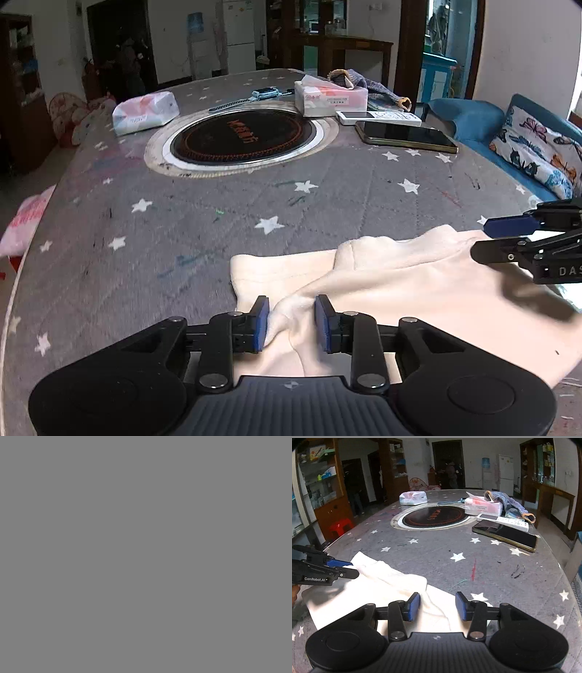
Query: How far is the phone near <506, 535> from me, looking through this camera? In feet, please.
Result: 0.9
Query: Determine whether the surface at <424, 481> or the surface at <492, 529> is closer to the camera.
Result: surface at <492, 529>
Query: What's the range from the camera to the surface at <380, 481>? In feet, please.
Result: 11.3
